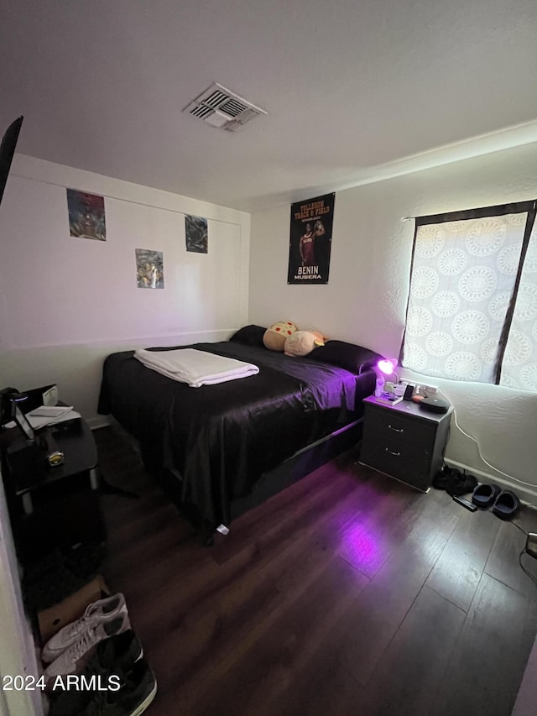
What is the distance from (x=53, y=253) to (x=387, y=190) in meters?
2.98

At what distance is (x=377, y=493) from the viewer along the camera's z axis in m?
2.05

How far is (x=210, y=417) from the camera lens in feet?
4.97

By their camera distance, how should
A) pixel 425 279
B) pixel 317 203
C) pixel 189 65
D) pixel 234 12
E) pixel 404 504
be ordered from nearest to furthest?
1. pixel 234 12
2. pixel 189 65
3. pixel 404 504
4. pixel 425 279
5. pixel 317 203

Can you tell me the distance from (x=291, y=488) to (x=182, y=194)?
3116 mm

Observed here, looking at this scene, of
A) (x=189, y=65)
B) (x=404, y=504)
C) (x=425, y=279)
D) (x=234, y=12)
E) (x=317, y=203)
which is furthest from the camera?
(x=317, y=203)

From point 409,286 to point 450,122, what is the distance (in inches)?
42.6

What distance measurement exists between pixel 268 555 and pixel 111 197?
10.4 feet

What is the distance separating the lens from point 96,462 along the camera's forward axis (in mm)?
1395

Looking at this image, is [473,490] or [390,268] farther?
[390,268]

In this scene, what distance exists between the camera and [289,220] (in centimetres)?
334

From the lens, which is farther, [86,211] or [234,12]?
[86,211]

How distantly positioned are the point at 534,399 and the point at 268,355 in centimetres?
207

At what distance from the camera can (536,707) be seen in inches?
33.3

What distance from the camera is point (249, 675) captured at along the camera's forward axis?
3.41 ft

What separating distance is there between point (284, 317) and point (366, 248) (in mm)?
1251

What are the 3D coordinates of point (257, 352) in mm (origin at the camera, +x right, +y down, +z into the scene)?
(-122, -63, 3057)

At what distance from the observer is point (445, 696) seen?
1.01 m

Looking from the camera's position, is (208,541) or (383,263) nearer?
(208,541)

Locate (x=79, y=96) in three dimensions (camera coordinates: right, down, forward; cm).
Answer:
(-101, -140, 152)

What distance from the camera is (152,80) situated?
1.40 metres

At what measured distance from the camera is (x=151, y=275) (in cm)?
306

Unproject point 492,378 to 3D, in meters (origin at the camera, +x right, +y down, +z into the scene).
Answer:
(1.62, 0.15, 2.05)
